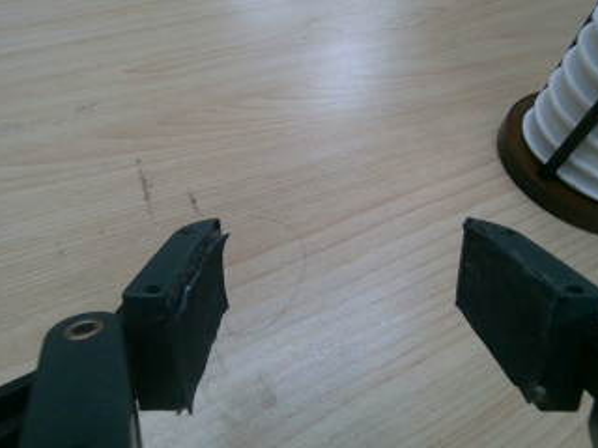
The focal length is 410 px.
- Compute the depth of the point at column 275, row 53 in camera coordinates.
- roughly 28.2 cm
- What's the camera depth reading for the point at column 94, row 28?
- roughly 28.8 cm
- What's the distance to the point at column 129, row 200 from the camera position?
- roughly 20.3 cm
- What's the z-distance of the point at column 342, row 42 from the camera?
- roughly 29.5 cm
